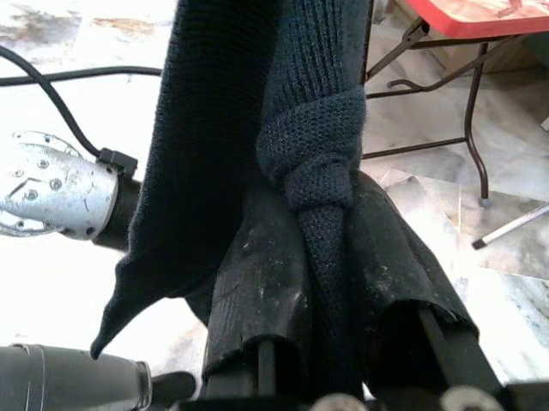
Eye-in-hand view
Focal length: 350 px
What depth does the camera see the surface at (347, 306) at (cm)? 6.0 centimeters
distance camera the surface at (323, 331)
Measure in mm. 60 millimeters
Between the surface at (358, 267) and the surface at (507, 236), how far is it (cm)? 115.7 centimeters
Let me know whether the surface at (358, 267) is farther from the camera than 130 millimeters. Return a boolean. false
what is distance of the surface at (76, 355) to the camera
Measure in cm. 34.1 centimeters
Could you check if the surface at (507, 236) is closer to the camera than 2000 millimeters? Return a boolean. true
